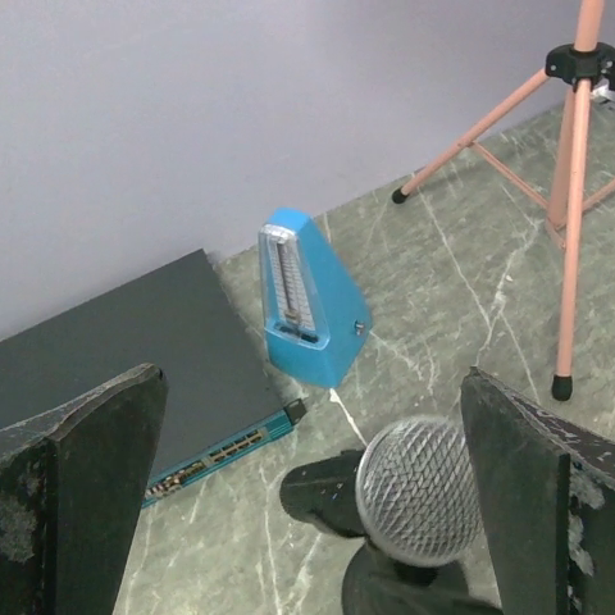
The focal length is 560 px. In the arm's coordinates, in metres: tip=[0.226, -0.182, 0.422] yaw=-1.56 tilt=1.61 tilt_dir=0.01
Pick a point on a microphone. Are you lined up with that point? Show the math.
Microphone: pixel (390, 493)
Spot straight below the gripper: (375, 587)
Error right in the image ≈ 0.016 m
Error up in the image ≈ -0.005 m, ignoring height (the point only appears above the landing spot because of the viewpoint)
Image right, in the arm's axes = (cos(yaw), sin(yaw)) = (cos(-1.56), sin(-1.56)) = (0.011, -1.000)
Image up, in the arm's axes = (-sin(yaw), cos(yaw)) = (1.000, 0.011)
Move = error right * image right + error up * image up = 0.016 * (0.011, -1.000) + (-0.005) * (1.000, 0.011) = (-0.005, -0.016) m
Goal = tip + move = (0.226, -0.182) + (-0.005, -0.016) = (0.221, -0.198) m
Distance to move = sqrt((-0.005)^2 + (-0.016)^2) = 0.017 m
Lined up (within 0.02 m)? 0.017 < 0.02, so yes
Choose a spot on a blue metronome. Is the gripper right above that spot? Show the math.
Blue metronome: pixel (318, 320)
Spot straight below the gripper: (375, 587)
Error right in the image ≈ -0.058 m
Error up in the image ≈ 0.289 m
Image right, in the arm's axes = (cos(yaw), sin(yaw)) = (cos(-1.56), sin(-1.56)) = (0.011, -1.000)
Image up, in the arm's axes = (-sin(yaw), cos(yaw)) = (1.000, 0.011)
Move = error right * image right + error up * image up = -0.058 * (0.011, -1.000) + 0.289 * (1.000, 0.011) = (0.288, 0.061) m
Goal = tip + move = (0.226, -0.182) + (0.288, 0.061) = (0.514, -0.121) m
Distance to move = sqrt(0.288^2 + 0.061^2) = 0.294 m
Lined up (within 0.02 m)? 0.294 >= 0.02, so no
